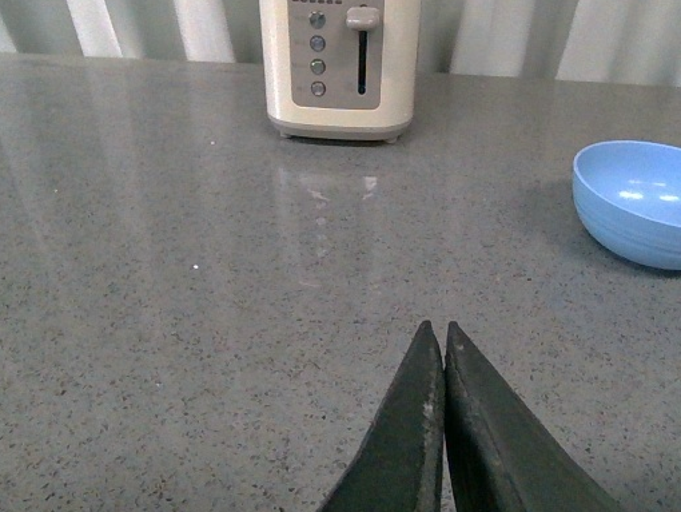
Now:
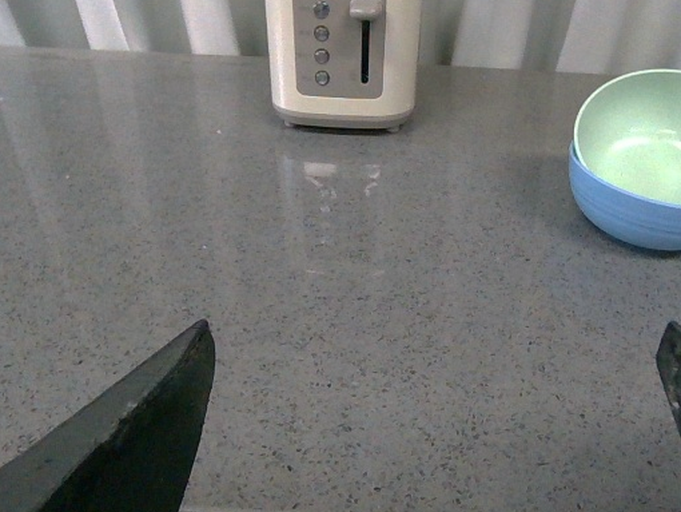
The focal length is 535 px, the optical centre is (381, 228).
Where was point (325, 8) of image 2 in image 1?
[321, 18]
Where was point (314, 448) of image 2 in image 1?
[307, 487]
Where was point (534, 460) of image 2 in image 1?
hidden
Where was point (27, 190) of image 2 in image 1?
[14, 205]
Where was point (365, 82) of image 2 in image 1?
[362, 93]
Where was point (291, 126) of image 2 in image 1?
[287, 137]
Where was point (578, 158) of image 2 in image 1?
[583, 176]
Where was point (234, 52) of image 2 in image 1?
[229, 59]
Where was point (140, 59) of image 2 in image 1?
[134, 66]
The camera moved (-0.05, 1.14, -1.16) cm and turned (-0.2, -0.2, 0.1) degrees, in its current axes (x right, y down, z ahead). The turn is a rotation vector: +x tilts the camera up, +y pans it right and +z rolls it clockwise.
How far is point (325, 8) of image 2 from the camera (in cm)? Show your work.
In image 1: (321, 18)
Lens distortion: small
Corrected for the turn = (321, 18) rotated by (0.2, 0.2, -0.1) degrees = (322, 16)
Disparity in y = 16 − 8 = 8 px, too small to triangulate
Depth by eye ≈ 46.8 cm
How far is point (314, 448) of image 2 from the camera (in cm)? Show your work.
In image 1: (307, 487)
Lens distortion: small
Corrected for the turn = (307, 487) rotated by (0.2, 0.2, -0.1) degrees = (309, 485)
Disparity in y = 485 − 448 = 37 px
Pixels from centre = 485 − 228 = 257 px
Depth = (focal length × move down − pixels from centre × move ahead) ÷ disparity = (535 × 1.14 − 257 × (-1.16)) ÷ 37 = (609.9 − (-298.12)) ÷ 37 = 908.02 ÷ 37 = 24.5 cm
